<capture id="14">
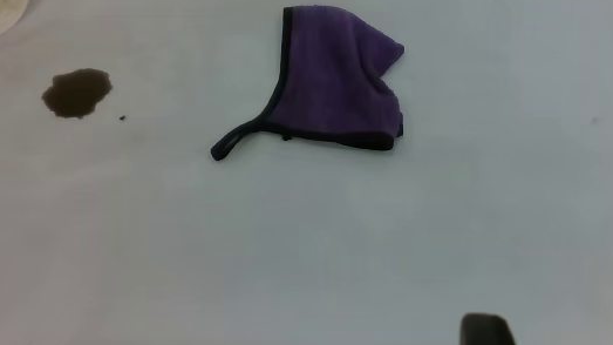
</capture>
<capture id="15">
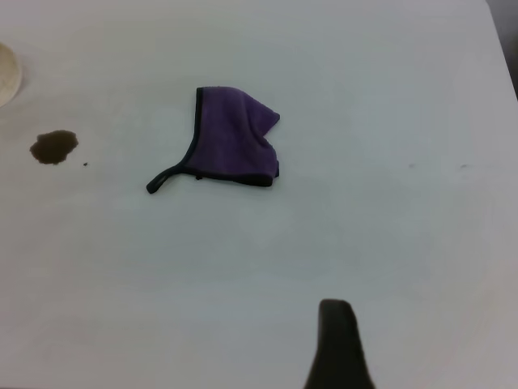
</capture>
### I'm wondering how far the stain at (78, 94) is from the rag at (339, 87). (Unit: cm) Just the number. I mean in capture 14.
21.1

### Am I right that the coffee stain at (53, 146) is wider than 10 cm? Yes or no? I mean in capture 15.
No.

